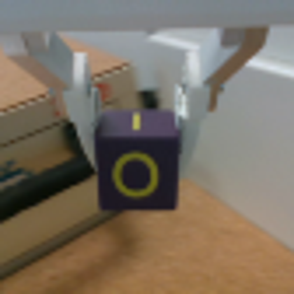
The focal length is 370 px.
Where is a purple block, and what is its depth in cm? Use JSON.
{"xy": [141, 166], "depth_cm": 17.5}
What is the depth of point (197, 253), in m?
0.41
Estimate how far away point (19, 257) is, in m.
0.41
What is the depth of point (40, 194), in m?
0.35
